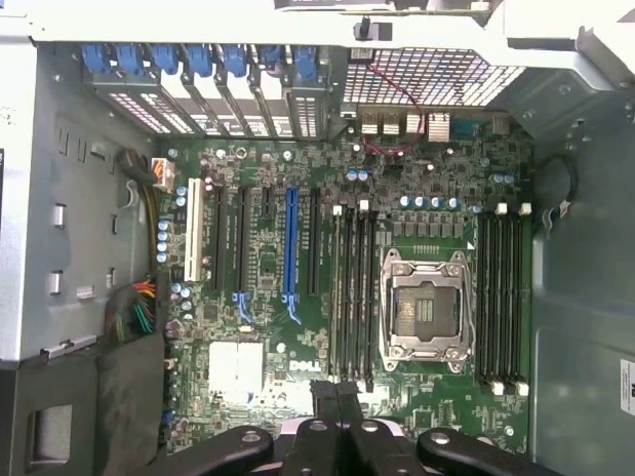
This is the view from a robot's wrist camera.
Next, the distance between the point at [65, 309] and the empty CPU socket at [428, 307]. (in cm) Reply in plain English.
Somewhere around 26.5 cm.
I want the one farther from the camera, the point at [378, 100] or the point at [597, 64]. Reply in plain English.
Looks like the point at [378, 100].
In three-dimensional space, how far apart are the point at [224, 378] and the point at [426, 397], in cm? Reply in plain English.
Around 17.1 cm, point to point.
How far is the point at [227, 125] to the point at [597, 64], in cm? Reply in plain English.
Estimated: 24.4 cm.
Tell me the distance between the point at [378, 100] and the point at [157, 199]. (in cm) Reply in plain English.
roughly 19.9 cm
distance camera the empty CPU socket at [428, 307]
(in cm) Reply in plain English.
34.0 cm.
What's the depth of the point at [227, 125] in this frame, in cm? Reply in plain English.
Somewhere near 32.0 cm.
How do the point at [65, 309] and the point at [426, 397] compare, which is closer to the camera? Reply in plain English.
Closer: the point at [65, 309]
